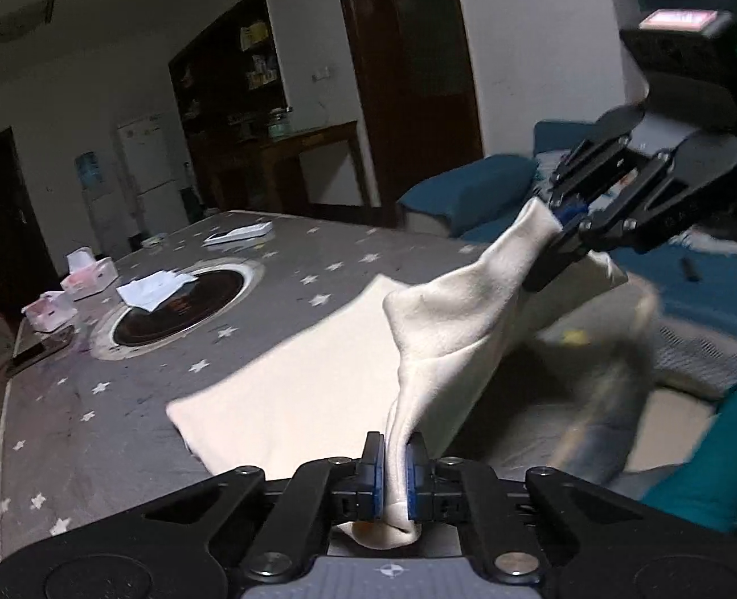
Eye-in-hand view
Distance of the point at column 229, row 154 from the lens? Reply in plain English. Approximately 2.53 metres.
How far would I have to move to get from the point at column 510, row 93 to the point at column 626, row 80 in a straight line? Reply in plain English. 0.60 metres or so.
The point at column 298, row 490 is it farther from camera than the point at column 451, row 203? (Y/N) N
Pick the farther one: the point at column 510, row 93 or the point at column 660, row 520. Reply in plain English. The point at column 510, row 93 is deeper.
What's the depth to the point at column 364, row 128? Reply in plain English. I'd estimate 2.63 metres.
What's the camera depth reading for the point at column 626, row 80? Reply in plain English. Looks like 1.41 metres.
distance from the point at column 451, row 203 to the point at column 229, row 154? Reply in plain English. I get 1.74 metres.
